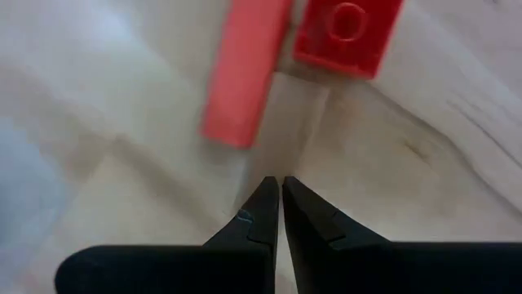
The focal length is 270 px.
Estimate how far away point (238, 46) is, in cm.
10.8
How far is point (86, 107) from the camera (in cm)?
13.8
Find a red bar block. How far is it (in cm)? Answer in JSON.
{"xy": [345, 28], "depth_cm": 9.5}
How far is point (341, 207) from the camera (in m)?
0.130
